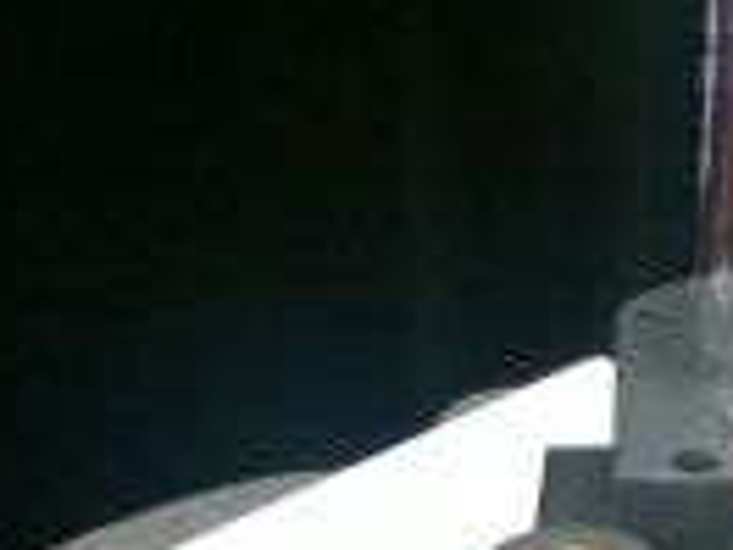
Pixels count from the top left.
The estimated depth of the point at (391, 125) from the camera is 4 feet.
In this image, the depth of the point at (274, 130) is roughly 4 feet.
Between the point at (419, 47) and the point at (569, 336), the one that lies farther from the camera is the point at (569, 336).
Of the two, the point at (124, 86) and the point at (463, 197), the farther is the point at (463, 197).
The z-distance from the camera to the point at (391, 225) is 4 feet.
